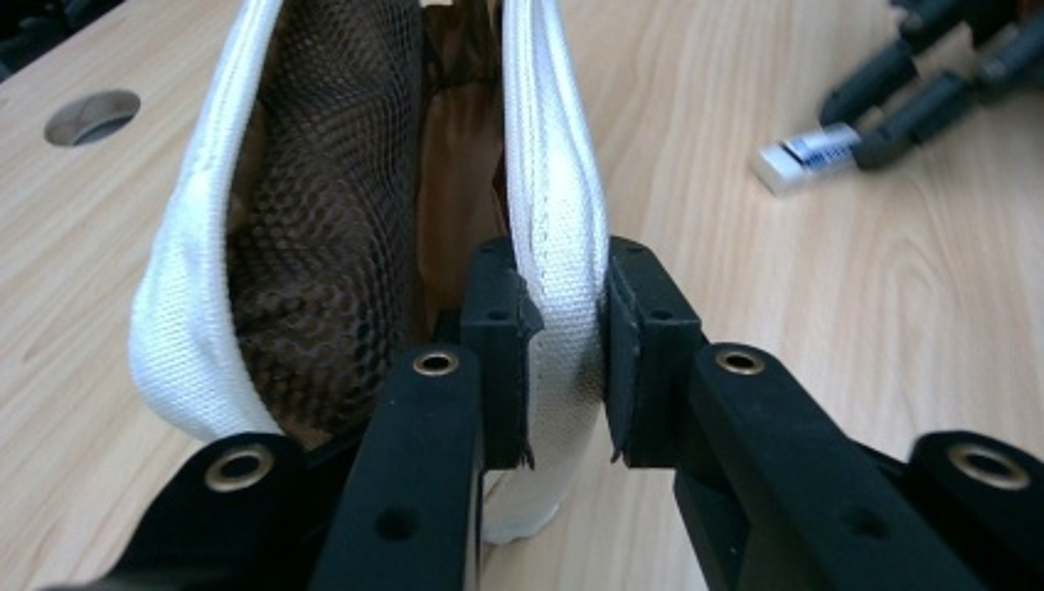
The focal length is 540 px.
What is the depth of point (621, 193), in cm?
22.8
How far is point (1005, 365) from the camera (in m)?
0.171
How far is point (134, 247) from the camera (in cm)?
22.9
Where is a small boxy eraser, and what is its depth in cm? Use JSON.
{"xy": [806, 156], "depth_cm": 21.5}
